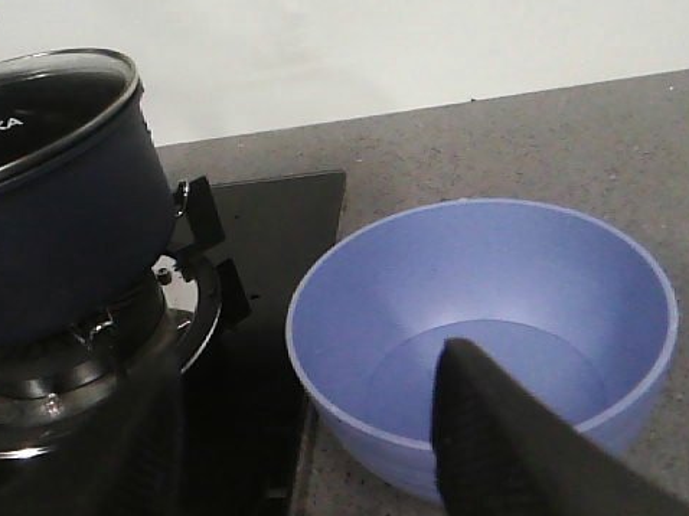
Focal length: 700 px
**For someone facing the lens head-on, which arm, left or right, could reach the light blue bowl located at [532, 280] without crossing their body?**
left

**Does the right side of the frame lie nearer to the light blue bowl located at [532, 280] than the left side does?**
yes

